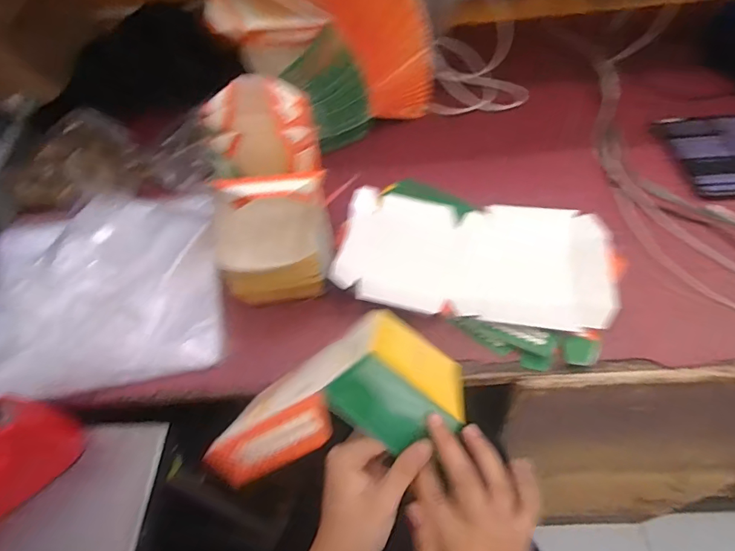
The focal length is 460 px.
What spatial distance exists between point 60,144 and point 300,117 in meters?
0.450

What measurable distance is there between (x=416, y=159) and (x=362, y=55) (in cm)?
17.7

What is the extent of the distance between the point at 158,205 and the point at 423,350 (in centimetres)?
46.4

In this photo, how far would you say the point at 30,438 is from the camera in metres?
0.488

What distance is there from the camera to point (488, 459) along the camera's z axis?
32.7 cm

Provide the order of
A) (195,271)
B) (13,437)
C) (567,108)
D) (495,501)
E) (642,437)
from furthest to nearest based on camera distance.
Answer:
(567,108) → (642,437) → (195,271) → (13,437) → (495,501)

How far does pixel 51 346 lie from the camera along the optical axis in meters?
0.542

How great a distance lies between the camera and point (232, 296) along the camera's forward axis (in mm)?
551

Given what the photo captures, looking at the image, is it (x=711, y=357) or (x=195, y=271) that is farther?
(x=195, y=271)

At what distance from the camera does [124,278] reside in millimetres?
596

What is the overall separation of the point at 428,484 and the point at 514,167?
0.546 meters

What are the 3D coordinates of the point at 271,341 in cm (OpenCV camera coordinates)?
(-11.9, 8.1, 56.6)

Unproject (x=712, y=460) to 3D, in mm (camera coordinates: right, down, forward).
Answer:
(546, 293, 747)

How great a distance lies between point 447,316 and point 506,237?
0.465 ft

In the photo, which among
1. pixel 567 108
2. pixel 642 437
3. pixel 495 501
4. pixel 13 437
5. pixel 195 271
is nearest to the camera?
pixel 495 501

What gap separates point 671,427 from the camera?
678 millimetres

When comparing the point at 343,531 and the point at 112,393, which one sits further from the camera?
the point at 112,393

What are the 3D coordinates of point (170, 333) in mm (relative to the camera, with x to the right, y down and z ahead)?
(-243, 71, 564)

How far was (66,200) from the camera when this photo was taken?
700 mm

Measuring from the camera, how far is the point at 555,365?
0.499 m

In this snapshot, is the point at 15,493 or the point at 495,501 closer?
the point at 495,501

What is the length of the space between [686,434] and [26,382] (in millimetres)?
885

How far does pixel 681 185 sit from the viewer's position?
652mm
